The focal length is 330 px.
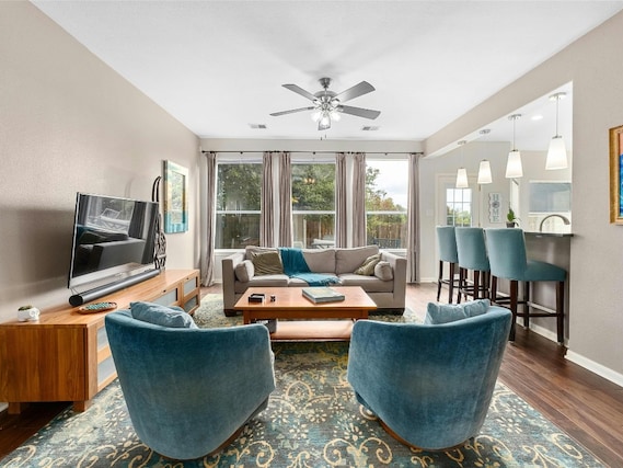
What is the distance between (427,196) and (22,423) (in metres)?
6.03

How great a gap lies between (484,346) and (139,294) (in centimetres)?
266

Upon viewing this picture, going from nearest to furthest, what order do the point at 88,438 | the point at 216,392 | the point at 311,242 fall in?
the point at 216,392
the point at 88,438
the point at 311,242

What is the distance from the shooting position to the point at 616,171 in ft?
7.89

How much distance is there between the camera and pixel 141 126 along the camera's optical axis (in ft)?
12.5

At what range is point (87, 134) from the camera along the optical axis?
282 centimetres

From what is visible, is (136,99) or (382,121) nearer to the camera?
(136,99)

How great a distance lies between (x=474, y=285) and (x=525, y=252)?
1008 millimetres

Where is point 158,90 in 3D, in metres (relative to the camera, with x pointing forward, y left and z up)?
(3.72, 1.76, 1.65)

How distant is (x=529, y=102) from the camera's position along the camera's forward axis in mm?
3274

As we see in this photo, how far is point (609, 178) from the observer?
2.46 meters

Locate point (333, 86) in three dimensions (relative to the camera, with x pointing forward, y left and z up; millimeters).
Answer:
(3559, -238, 1610)

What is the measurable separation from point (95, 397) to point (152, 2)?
2718mm

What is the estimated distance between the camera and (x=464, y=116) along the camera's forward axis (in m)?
4.56

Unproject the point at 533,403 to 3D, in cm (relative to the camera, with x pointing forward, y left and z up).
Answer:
(214, -144, -110)

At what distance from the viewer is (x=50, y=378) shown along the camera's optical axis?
1.93 meters

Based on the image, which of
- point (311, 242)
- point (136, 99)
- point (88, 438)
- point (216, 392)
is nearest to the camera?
point (216, 392)

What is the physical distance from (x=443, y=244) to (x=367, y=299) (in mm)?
2078

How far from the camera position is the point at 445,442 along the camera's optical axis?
5.14 ft

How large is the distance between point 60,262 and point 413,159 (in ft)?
17.7

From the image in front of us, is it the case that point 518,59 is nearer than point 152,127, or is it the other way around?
point 518,59

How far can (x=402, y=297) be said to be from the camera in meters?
4.04

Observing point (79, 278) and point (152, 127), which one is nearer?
point (79, 278)
